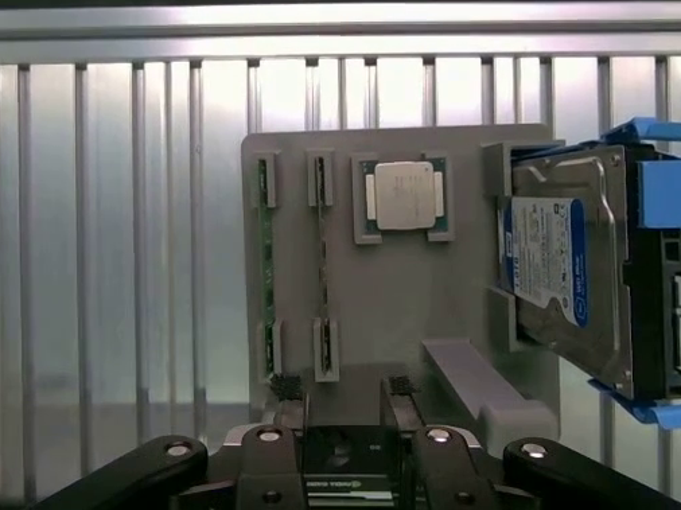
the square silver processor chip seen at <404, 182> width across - 3.8 centimeters.
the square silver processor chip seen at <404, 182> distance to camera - 33.9 centimeters.
